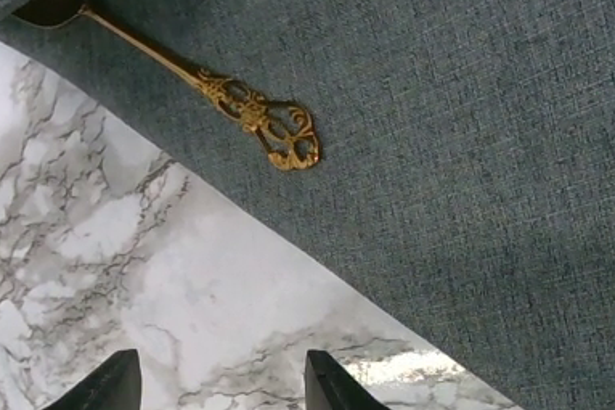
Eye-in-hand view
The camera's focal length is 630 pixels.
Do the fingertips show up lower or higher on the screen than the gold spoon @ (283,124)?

Lower.

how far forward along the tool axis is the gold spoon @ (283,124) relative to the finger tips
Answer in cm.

Approximately 11.9 cm.

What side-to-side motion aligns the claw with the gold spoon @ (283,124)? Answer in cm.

2.1 cm to the right.

